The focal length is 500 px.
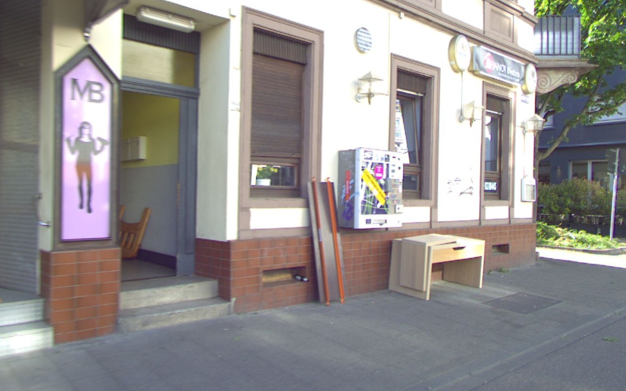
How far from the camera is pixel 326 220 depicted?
6489 mm

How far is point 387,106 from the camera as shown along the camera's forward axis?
7.53 meters

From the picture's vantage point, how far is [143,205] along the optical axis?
24.3 ft

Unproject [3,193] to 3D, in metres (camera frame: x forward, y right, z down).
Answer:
(4.87, -3.13, -0.02)

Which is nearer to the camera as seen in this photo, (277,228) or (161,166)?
(277,228)

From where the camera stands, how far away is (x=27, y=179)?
4.66 meters

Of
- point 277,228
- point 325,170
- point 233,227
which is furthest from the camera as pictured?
point 325,170

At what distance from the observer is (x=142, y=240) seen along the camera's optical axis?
749 cm

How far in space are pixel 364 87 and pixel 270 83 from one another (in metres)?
1.55

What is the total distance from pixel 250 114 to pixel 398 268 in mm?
3108

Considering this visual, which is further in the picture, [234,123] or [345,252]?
[345,252]

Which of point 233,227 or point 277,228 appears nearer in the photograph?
point 233,227

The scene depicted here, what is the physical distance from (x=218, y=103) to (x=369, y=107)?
244cm

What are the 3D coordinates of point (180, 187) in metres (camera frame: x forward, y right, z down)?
(5.94, -1.60, -0.09)

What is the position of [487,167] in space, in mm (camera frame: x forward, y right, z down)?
(9973, 3385, -526)

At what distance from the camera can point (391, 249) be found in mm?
7485

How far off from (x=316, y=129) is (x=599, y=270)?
22.6 feet

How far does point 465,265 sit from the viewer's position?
324 inches

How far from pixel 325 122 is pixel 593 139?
23.2m

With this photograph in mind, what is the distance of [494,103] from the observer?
9964 millimetres

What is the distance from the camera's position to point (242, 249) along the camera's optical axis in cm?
562

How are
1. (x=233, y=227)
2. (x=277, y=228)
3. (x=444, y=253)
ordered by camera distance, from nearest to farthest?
(x=233, y=227), (x=277, y=228), (x=444, y=253)

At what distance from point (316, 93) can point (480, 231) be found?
4454 millimetres
